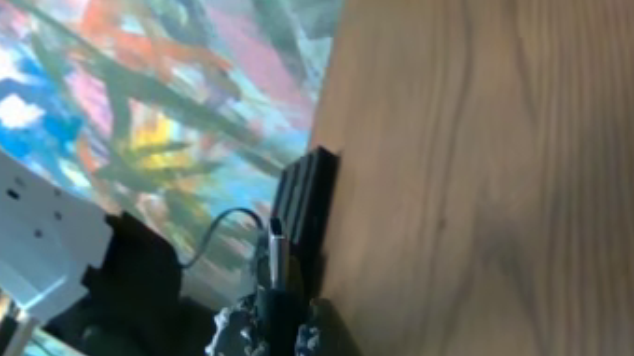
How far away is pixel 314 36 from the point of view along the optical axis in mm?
939

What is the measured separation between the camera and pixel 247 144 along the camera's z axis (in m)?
1.19

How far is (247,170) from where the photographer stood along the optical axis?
1259 mm

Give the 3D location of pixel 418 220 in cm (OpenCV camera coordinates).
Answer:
(6.6, 2.8, 41.1)

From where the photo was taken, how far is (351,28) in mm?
695

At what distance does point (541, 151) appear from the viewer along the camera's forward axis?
0.35 meters

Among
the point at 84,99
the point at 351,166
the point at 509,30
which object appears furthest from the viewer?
the point at 84,99

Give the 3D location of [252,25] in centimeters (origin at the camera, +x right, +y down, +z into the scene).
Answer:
(-10.3, -24.4, 94.4)

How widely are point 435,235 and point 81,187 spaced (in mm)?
1252

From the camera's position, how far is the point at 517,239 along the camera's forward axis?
0.33 meters

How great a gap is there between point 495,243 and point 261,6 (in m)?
0.66

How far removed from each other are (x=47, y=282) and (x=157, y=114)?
2.828 feet

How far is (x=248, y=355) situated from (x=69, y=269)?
1.006 ft

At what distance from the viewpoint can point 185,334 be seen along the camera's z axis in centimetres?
41.1

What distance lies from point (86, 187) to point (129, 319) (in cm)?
116.4

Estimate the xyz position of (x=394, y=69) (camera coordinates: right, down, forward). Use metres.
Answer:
(0.069, -0.099, 0.553)

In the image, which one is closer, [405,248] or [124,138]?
[405,248]

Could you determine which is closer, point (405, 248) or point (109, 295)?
point (109, 295)

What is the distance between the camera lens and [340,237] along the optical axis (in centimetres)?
48.3

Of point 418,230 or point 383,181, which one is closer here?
point 418,230

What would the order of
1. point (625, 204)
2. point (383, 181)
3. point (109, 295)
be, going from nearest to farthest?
point (625, 204) → point (109, 295) → point (383, 181)

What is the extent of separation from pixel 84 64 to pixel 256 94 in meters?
0.34

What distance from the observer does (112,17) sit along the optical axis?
98.7 cm
